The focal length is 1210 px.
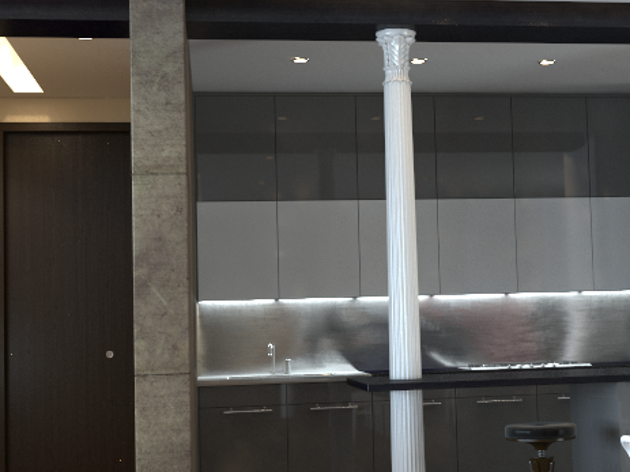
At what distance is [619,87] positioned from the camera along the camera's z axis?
901 centimetres

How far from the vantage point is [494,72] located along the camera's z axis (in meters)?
8.42

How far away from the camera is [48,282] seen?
357 inches

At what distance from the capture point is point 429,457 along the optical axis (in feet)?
27.7

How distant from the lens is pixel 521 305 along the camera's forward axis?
9399 millimetres

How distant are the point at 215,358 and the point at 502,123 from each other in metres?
2.81

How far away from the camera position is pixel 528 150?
359 inches

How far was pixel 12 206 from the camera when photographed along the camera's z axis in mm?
9101

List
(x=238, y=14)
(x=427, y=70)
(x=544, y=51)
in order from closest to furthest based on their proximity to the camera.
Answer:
1. (x=238, y=14)
2. (x=544, y=51)
3. (x=427, y=70)

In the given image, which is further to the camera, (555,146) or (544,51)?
(555,146)

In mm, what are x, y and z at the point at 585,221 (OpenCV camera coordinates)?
(2076, -116, 9118)

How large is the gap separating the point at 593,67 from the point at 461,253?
172 centimetres

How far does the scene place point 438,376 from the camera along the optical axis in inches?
273

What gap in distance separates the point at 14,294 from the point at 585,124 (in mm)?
4465

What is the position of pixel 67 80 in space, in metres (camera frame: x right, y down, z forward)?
(-1.70, -1.07, 8.53)

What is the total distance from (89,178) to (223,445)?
229 cm

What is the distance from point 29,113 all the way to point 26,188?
550 millimetres

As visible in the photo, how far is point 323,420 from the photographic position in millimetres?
8418

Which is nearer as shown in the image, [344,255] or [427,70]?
[427,70]

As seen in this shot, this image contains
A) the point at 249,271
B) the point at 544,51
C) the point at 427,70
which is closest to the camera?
the point at 544,51

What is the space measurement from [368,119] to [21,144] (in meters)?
2.57

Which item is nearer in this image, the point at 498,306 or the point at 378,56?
the point at 378,56

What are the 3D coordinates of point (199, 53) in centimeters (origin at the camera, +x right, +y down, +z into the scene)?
(-73, -116, 776)
